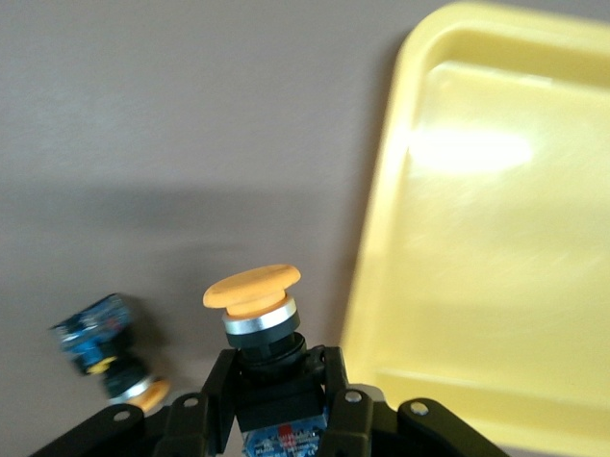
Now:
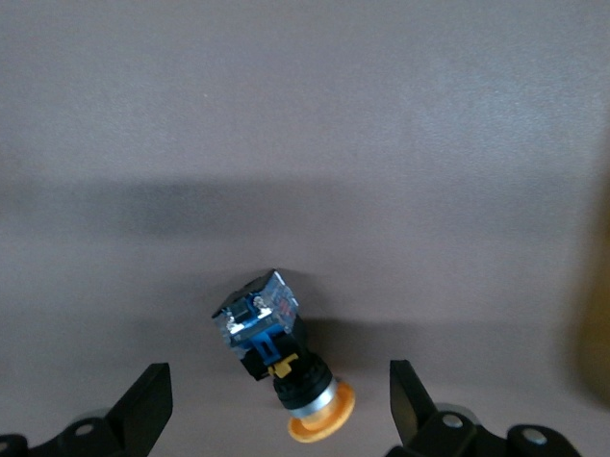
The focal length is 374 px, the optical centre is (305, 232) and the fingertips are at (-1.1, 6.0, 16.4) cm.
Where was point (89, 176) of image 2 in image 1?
out of view
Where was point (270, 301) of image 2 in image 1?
[96, 318]
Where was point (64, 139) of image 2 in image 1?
out of view
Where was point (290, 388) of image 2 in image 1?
[107, 383]
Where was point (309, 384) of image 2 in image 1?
[122, 380]
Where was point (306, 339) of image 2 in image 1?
[128, 346]
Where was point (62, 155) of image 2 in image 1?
out of view
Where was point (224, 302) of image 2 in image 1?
[69, 318]
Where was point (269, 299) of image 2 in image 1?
[95, 317]
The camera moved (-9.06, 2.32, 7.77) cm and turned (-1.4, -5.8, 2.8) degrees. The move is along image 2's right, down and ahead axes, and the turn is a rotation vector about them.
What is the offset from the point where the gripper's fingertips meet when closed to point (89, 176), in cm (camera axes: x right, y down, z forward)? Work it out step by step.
Same point in image 1: out of view, so can't triangulate
Estimated depth ≈ 19.9 cm
Right of the camera = (x − centre x) × depth ÷ focal length = (89 − 305) × 19.9 ÷ 374 = -11.5 cm
Down from the camera = (y − centre y) × depth ÷ focal length = (176 − 232) × 19.9 ÷ 374 = -3.0 cm
Offset = (right, down, depth) − fingertips = (-11.5, -3.0, 19.9) − (-1.1, 6.0, 16.4) = (-10.4, -9.0, 3.5) cm
Between the fingers? no
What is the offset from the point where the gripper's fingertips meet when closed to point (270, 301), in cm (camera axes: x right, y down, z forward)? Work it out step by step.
Same point in image 1: (96, 318)
Lens distortion: small
Corrected for the turn = (96, 318) rotated by (1.4, 5.8, -2.8) degrees = (148, 313)
Shift in x = 148 − 270 = -122 px
Pixels from centre = 148 − 305 = -157 px
Depth = (focal length × move right − pixels from centre × move ahead) ÷ shift = (374 × (-9.06) − (-157) × 7.77) ÷ (-122) = (-3388.44 − (-1219.89)) ÷ (-122) = -2168.55 ÷ (-122) = 17.8 cm
Right of the camera = (x − centre x) × depth ÷ focal length = (270 − 305) × 17.8 ÷ 374 = -1.7 cm
Down from the camera = (y − centre y) × depth ÷ focal length = (301 − 232) × 17.8 ÷ 374 = 3.3 cm
Offset = (right, down, depth) − fingertips = (-1.7, 3.3, 17.8) − (-1.1, 6.0, 16.4) = (-0.6, -2.7, 1.4) cm
Between the fingers? no
